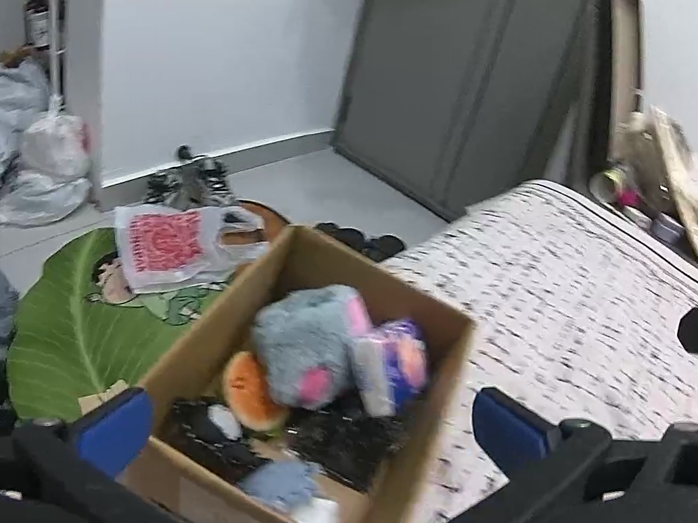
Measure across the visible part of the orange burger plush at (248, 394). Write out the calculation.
True size ≈ 5.8 cm
Endpoints: (229, 360), (271, 432)
Size in pixels = √((271 - 229)² + (432 - 360)²) = 83 px
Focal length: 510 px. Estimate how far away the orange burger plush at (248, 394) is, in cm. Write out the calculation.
Depth = focal length × true size / size in pixels = 510 × 5.8 / 83 = 35.6 cm
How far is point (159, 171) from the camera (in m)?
1.292
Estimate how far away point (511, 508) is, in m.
0.067
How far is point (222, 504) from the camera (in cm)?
23.1
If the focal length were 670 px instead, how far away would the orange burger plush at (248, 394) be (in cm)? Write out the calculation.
Depth = focal length × true size / size in pixels = 670 × 5.8 / 83 = 46.8 cm
